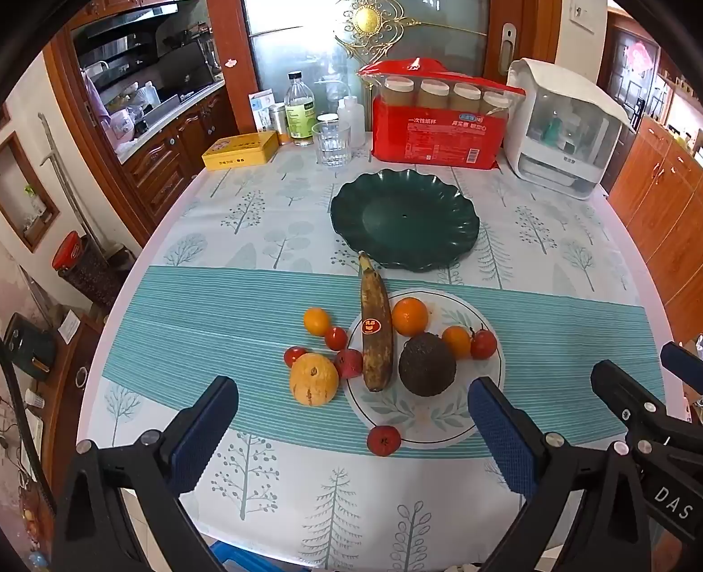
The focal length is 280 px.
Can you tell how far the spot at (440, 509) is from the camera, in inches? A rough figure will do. 8
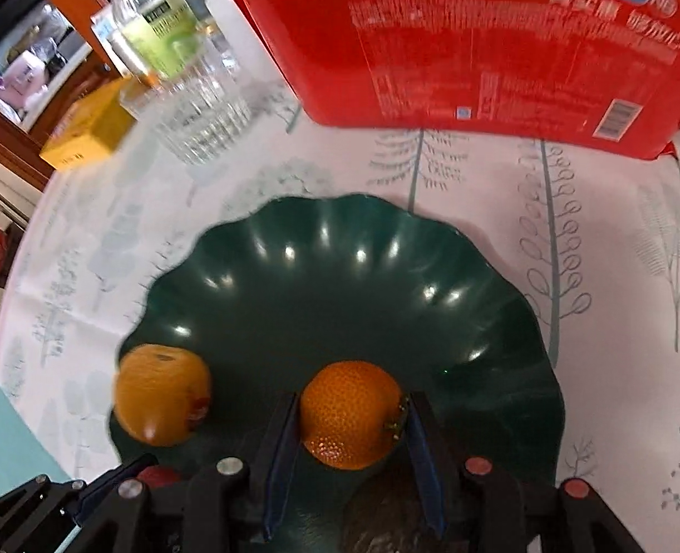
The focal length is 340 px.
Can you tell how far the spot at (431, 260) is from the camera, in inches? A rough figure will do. 6
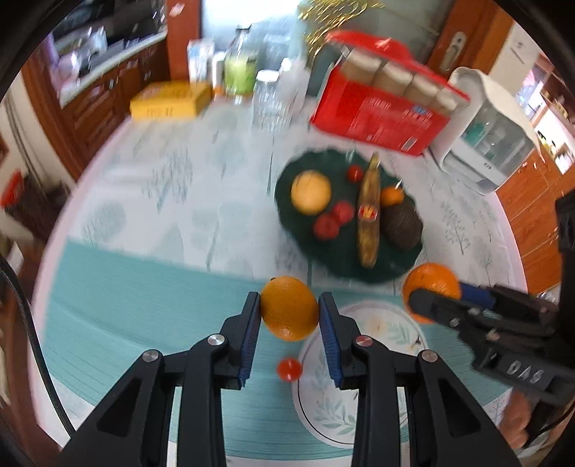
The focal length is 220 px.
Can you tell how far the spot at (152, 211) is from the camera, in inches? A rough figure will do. 11
